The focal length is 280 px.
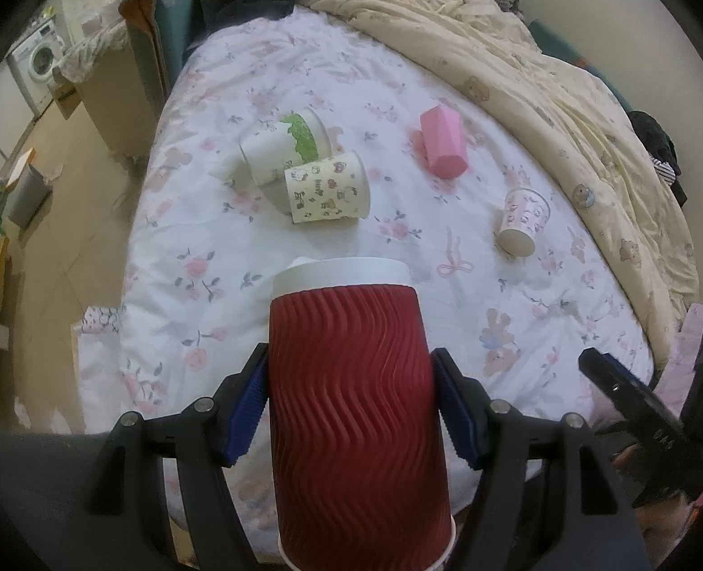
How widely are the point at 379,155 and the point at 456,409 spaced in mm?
326

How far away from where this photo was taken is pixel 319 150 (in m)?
0.253

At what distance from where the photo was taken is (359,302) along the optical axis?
92 millimetres

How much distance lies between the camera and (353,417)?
79mm

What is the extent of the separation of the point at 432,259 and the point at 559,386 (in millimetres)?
242

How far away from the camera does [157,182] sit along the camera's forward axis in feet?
0.771

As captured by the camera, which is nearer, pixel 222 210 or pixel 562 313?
pixel 222 210

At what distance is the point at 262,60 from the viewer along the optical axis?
344 millimetres

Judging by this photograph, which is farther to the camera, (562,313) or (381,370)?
(562,313)

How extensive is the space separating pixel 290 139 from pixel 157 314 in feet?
0.673

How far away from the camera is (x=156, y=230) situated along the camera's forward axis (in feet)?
0.712

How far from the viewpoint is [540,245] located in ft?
1.108

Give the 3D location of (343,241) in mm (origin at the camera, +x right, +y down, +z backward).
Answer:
(-8, -44, -277)

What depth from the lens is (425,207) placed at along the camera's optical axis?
1.041 feet

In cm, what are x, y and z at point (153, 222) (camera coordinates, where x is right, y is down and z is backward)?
(-19.6, -6.2, -21.9)

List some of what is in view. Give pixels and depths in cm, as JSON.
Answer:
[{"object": "red cup", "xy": [354, 405], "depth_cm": 8.0}, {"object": "bedsheet", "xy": [242, 234], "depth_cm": 25.5}]

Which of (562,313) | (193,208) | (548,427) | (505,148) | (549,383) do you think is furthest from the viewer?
(505,148)
